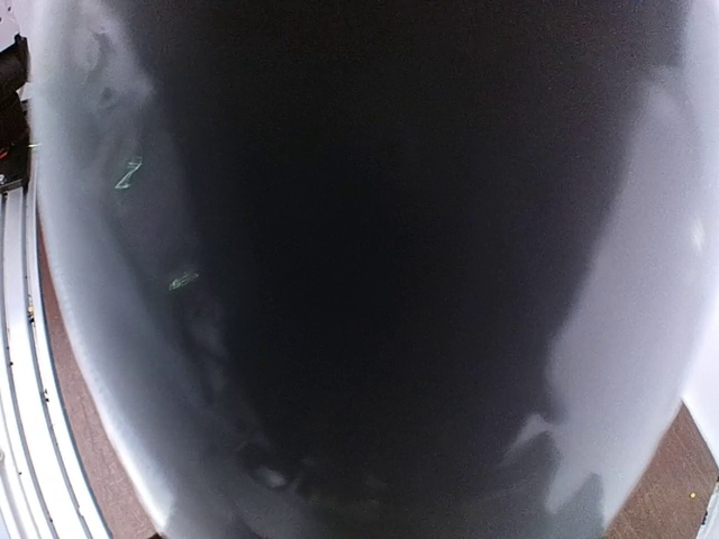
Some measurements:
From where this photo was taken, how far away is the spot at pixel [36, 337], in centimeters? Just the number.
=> 24.8
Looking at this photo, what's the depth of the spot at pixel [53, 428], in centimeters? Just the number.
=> 21.6
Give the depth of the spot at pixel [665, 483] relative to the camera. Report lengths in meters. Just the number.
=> 0.352
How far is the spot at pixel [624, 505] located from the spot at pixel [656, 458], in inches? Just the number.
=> 4.2
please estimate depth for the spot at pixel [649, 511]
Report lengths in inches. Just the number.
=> 12.7
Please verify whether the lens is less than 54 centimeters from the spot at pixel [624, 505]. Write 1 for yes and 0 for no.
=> 1
